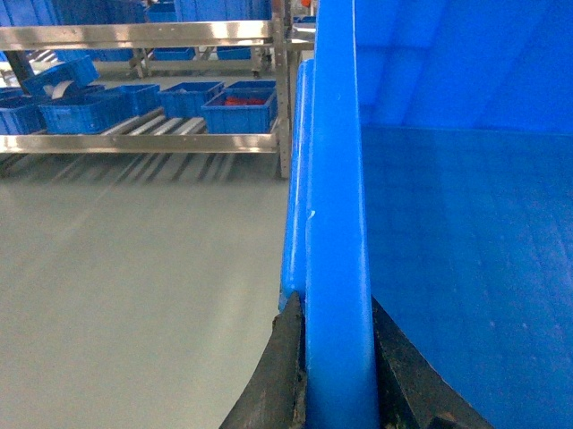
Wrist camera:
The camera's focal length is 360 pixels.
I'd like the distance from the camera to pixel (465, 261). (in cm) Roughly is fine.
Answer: ~26 cm
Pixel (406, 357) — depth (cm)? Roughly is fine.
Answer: ~7 cm
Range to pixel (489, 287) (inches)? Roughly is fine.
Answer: ~10 in
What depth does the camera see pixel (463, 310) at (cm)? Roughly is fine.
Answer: ~24 cm
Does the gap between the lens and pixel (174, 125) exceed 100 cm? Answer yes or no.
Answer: yes
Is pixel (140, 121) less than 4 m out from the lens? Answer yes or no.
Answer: yes
